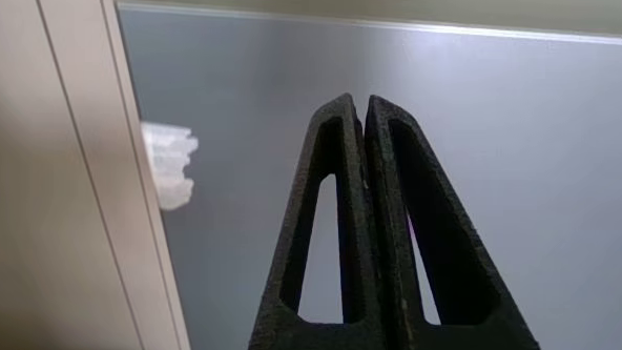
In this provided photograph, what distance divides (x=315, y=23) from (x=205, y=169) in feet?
0.52

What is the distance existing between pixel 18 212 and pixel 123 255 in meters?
0.12

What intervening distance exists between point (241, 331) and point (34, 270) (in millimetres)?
289

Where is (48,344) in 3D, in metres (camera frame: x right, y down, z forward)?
(-0.361, 0.232, 0.945)

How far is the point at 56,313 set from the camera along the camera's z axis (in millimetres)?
876

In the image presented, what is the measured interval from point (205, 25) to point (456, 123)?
17.3 centimetres

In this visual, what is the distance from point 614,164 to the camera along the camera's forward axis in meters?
0.46

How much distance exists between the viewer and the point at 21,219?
2.391 ft

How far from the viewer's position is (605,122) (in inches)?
17.03

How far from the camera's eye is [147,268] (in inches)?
30.44

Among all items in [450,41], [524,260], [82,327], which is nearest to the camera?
[450,41]

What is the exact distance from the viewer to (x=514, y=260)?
0.55m

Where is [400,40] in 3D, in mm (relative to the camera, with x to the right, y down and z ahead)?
(53, -80, 400)

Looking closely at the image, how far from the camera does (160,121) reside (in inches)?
18.52

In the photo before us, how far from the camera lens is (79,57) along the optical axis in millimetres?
554

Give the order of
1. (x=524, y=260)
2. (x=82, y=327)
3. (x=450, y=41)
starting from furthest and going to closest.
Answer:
1. (x=82, y=327)
2. (x=524, y=260)
3. (x=450, y=41)

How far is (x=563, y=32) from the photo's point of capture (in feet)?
1.28

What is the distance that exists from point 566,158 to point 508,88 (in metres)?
0.08

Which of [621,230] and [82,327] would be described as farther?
[82,327]

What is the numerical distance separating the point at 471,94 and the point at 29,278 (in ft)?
2.00

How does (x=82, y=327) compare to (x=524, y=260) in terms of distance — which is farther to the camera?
(x=82, y=327)

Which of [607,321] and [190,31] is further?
[607,321]

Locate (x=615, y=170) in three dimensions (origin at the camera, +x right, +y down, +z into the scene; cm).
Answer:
(20.7, -0.3, 46.2)
